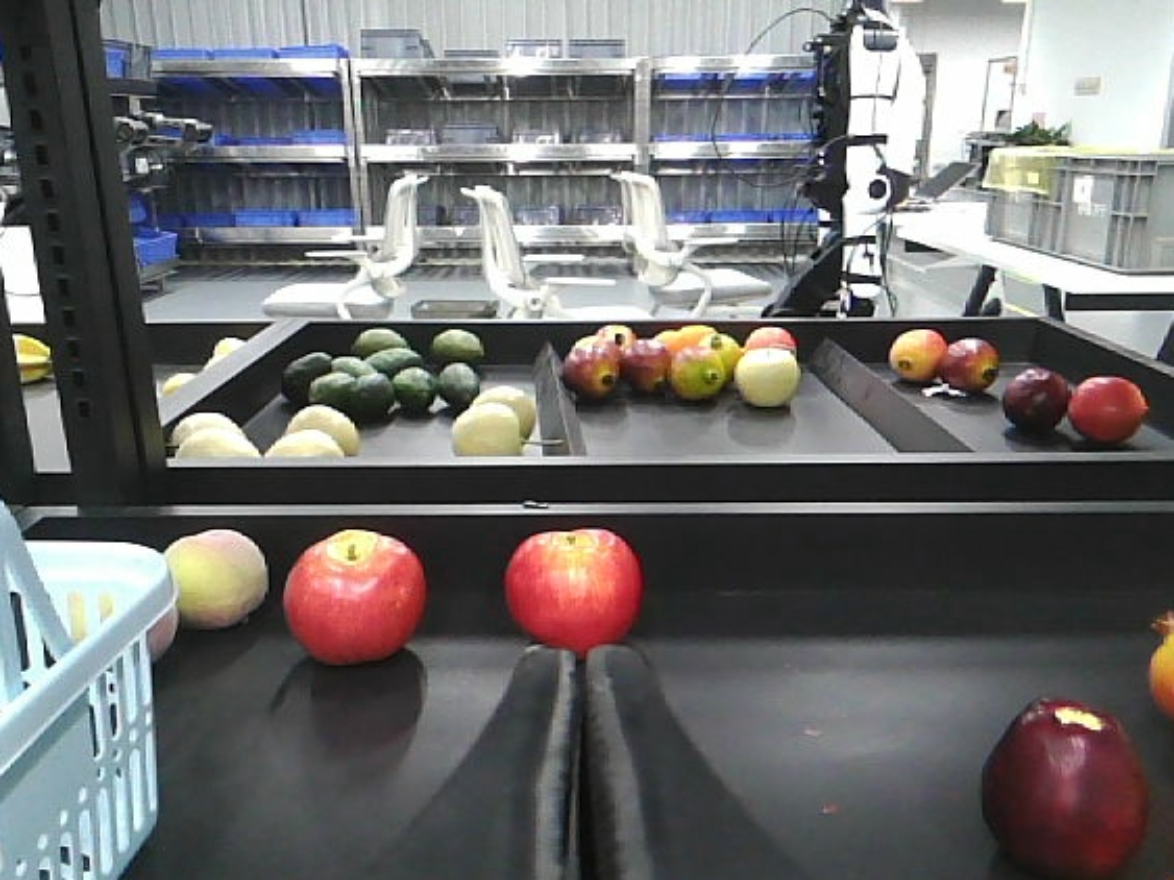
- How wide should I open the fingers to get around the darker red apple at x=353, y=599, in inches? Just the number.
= 3.7
